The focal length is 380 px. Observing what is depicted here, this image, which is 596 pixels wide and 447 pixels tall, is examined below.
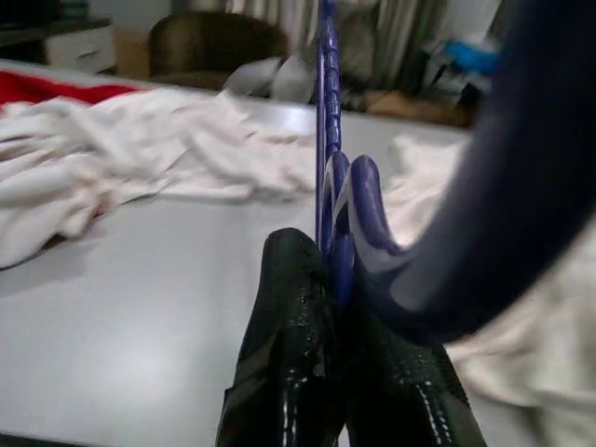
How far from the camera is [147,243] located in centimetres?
36.3

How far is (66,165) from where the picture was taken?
0.36m

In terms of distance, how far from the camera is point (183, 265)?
345 mm

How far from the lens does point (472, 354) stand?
0.29 metres

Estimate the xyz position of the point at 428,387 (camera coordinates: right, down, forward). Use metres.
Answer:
(0.021, 0.026, 0.061)

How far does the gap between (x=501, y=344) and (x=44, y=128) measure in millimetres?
471

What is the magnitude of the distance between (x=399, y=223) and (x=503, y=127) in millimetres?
365

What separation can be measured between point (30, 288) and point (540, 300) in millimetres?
400

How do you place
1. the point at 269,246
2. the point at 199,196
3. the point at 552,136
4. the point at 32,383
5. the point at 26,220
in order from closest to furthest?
the point at 552,136
the point at 269,246
the point at 32,383
the point at 26,220
the point at 199,196

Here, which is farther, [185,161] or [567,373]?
[185,161]

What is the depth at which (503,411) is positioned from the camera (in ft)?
0.86

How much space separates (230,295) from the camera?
1.058 feet

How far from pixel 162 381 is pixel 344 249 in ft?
0.73

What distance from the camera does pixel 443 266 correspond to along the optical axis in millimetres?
55

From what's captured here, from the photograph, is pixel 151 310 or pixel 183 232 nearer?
pixel 151 310

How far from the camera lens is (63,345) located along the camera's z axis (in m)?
0.26

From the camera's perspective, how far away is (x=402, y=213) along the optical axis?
0.42m

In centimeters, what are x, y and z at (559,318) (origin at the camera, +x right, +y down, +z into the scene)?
(19.0, 7.0, 27.9)

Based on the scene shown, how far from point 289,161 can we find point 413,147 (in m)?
0.23

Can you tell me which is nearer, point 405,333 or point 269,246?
point 405,333

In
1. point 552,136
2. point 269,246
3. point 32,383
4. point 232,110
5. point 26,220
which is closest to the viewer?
point 552,136

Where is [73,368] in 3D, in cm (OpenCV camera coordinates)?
(-14.9, 9.5, 25.1)

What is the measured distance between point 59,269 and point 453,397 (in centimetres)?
34.4
